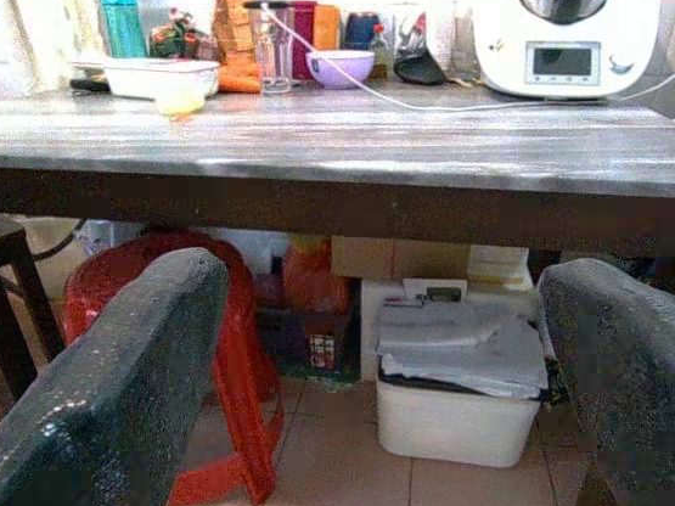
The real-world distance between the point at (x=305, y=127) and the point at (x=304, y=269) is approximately 542 millimetres.
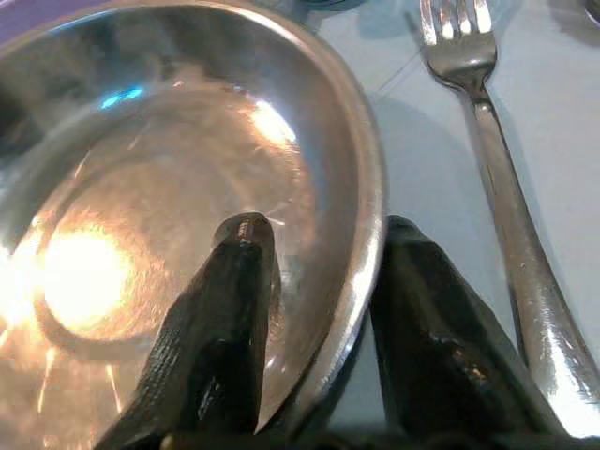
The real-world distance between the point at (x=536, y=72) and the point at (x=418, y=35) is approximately 47 millimetres.
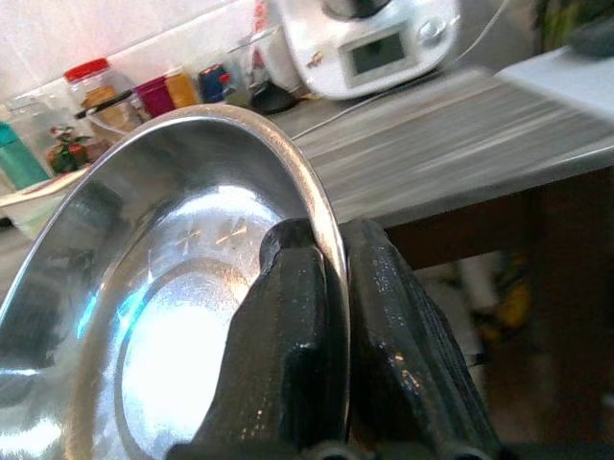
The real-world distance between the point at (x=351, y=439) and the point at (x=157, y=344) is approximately 114 millimetres.
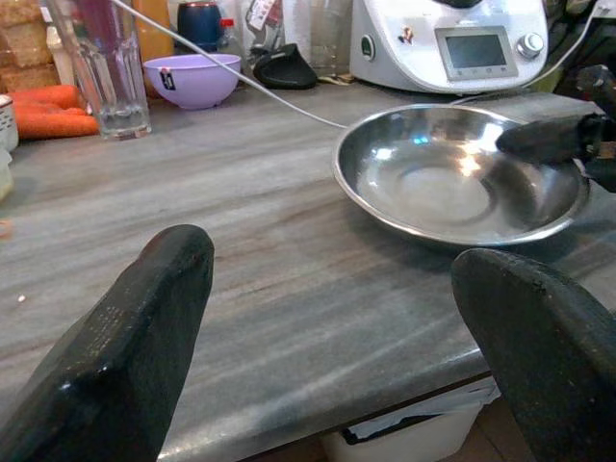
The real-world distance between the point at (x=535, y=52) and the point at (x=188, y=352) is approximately 685 millimetres.
